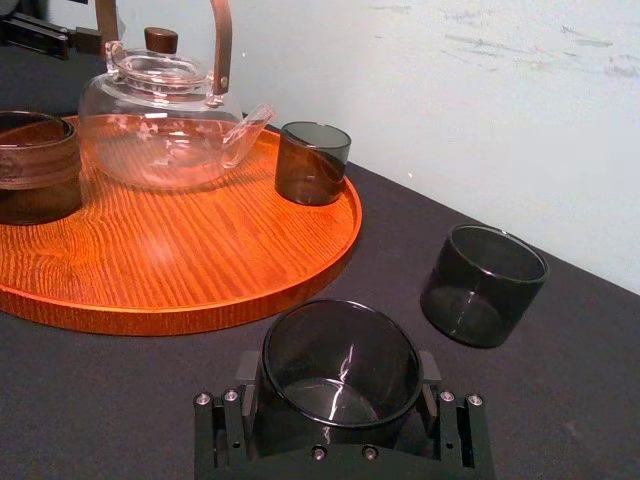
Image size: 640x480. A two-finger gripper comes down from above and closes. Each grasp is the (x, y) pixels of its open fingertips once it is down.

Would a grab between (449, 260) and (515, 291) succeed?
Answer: No

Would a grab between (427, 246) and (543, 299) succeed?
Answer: Yes

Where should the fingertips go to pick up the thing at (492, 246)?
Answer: [[422, 253], [543, 313]]

